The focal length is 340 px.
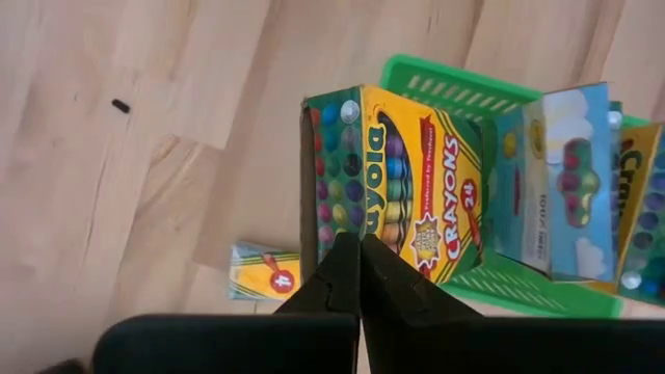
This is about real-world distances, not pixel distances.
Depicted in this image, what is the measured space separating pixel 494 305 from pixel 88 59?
328mm

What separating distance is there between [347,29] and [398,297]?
0.687 ft

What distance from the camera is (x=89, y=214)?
0.229 m

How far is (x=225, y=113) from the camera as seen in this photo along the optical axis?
229 mm

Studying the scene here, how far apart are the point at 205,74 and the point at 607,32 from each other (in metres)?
0.280

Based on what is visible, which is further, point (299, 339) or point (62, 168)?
point (62, 168)

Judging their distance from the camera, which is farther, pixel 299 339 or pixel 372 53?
pixel 372 53

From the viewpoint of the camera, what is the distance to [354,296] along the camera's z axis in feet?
0.216

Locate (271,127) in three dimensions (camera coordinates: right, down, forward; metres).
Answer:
(-0.040, -0.042, 0.230)

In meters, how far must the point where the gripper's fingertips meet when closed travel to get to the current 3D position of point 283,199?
0.129

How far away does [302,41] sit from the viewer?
22.9cm

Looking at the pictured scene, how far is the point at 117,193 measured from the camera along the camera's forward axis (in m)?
0.229

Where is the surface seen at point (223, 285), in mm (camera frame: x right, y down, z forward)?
(-74, 66, 231)

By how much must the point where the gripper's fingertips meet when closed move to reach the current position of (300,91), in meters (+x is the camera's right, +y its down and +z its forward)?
(-0.031, -0.085, 0.120)

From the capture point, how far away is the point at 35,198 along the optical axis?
0.229m

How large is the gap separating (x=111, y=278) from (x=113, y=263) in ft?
0.036

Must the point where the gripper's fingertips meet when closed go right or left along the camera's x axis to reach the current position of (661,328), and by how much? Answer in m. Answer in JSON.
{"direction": "right", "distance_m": 0.023}

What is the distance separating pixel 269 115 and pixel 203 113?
0.149 ft

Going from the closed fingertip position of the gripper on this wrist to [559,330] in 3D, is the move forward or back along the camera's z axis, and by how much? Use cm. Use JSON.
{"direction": "back", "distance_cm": 7.5}

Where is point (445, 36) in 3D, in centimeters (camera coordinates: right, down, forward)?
(7.9, -10.5, 23.0)

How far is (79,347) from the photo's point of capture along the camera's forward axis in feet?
0.756

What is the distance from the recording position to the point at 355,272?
0.251ft

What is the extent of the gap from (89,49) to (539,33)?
31.0 cm

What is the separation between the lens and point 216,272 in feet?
0.756

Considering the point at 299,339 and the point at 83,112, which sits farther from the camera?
the point at 83,112
